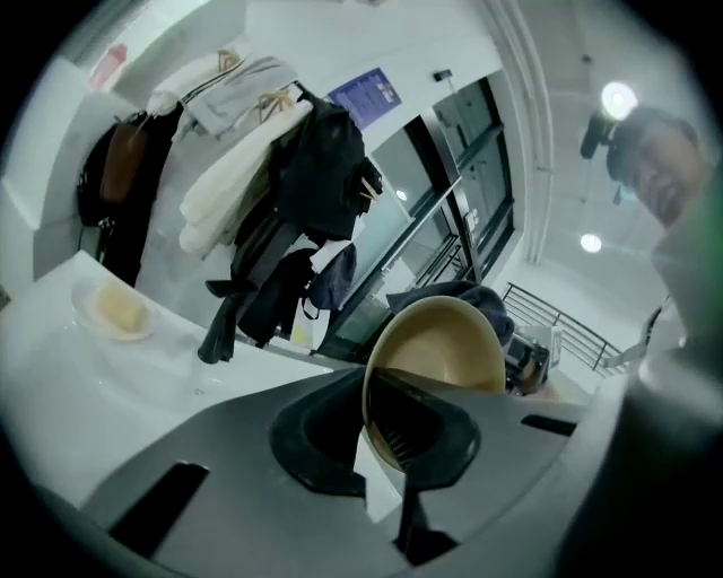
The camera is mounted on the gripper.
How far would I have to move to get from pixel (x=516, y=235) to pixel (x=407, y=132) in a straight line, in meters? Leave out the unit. 3.58
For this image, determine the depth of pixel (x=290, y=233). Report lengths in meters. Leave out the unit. 0.61
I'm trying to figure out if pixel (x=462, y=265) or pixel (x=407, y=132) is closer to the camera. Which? pixel (x=407, y=132)
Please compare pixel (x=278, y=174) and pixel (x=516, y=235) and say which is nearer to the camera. pixel (x=278, y=174)
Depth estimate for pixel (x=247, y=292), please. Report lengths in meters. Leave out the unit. 0.23
